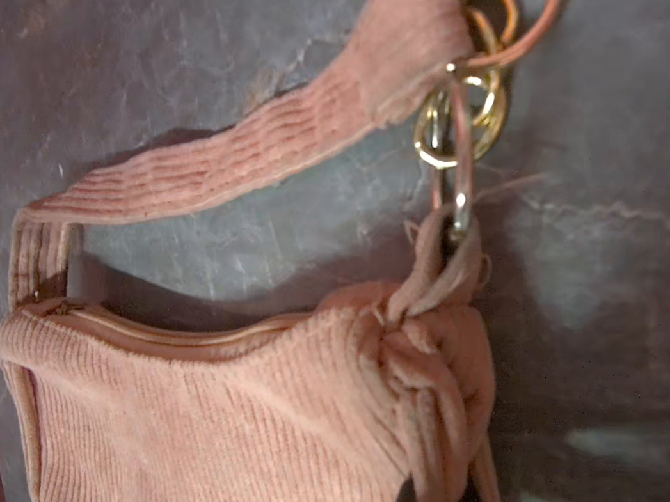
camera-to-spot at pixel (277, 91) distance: 132 mm.
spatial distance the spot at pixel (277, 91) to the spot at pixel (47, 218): 153 mm.
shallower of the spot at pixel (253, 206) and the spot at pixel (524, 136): The spot at pixel (524, 136).
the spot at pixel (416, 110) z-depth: 98 mm.
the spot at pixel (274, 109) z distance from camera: 131 mm.
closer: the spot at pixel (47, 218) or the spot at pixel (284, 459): The spot at pixel (284, 459).
